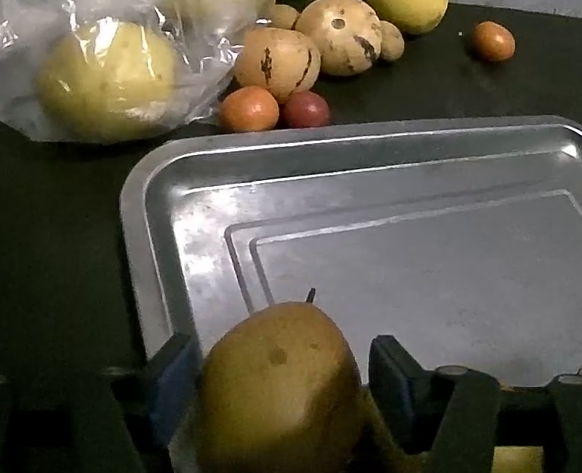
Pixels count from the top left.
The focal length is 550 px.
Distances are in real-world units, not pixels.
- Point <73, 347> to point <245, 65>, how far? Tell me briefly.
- Somewhere around 16.2 cm.
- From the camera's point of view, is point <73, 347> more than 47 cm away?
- no
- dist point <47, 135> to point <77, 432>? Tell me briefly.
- roughly 19.5 cm
